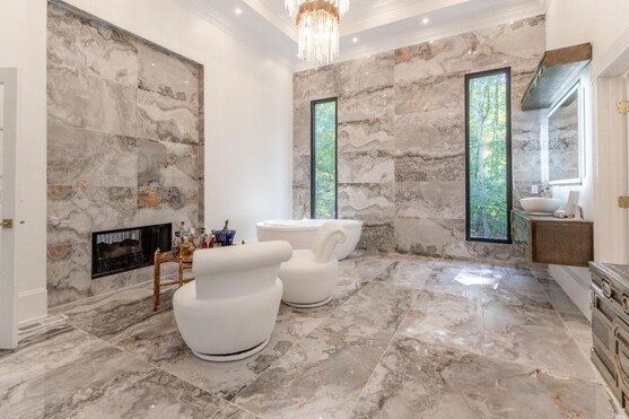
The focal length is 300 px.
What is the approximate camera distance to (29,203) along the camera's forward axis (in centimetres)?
267

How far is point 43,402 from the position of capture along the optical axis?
159 centimetres

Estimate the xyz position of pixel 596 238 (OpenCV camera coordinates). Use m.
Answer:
(2.35, 0.24, 2.58)

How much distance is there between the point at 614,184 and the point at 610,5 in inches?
53.7

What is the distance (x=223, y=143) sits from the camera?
465 centimetres

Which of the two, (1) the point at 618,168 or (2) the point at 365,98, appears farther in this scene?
(2) the point at 365,98

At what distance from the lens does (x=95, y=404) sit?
1.58 m

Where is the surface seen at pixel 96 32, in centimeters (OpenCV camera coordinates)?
(-235, -191, 315)

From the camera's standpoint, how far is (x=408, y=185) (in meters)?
5.19

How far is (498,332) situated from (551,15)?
409 centimetres

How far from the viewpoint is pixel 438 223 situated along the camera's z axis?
499cm

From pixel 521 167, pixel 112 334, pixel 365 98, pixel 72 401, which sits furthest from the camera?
pixel 365 98

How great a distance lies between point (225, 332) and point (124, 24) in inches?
141

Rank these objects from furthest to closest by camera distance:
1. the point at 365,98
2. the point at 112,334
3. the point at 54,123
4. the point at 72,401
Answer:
1. the point at 365,98
2. the point at 54,123
3. the point at 112,334
4. the point at 72,401

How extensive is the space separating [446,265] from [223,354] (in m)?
3.57

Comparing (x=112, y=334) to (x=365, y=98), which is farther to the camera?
(x=365, y=98)

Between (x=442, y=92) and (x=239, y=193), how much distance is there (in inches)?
145

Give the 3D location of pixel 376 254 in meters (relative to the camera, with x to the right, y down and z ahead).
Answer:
(1.08, 0.78, 5.30)

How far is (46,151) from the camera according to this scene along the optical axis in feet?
9.15

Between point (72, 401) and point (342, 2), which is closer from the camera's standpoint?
point (72, 401)

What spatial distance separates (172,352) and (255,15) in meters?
4.60

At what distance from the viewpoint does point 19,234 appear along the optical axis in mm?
2595

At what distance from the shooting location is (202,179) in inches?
171
